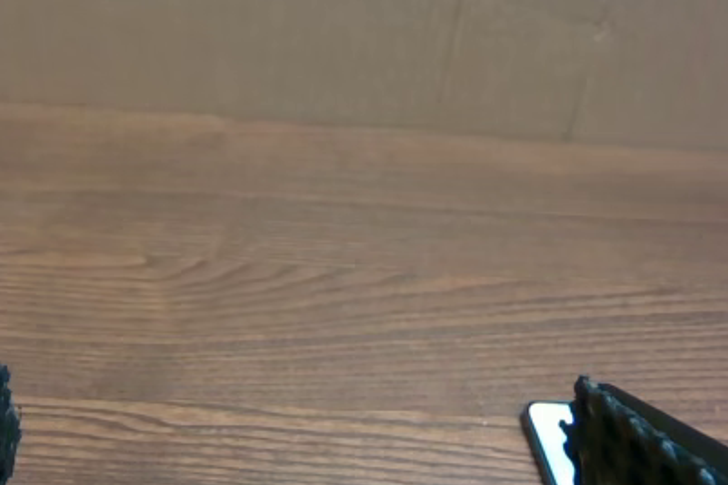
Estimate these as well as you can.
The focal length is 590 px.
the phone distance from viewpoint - 30.3 cm
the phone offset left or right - Right by 12.9 cm
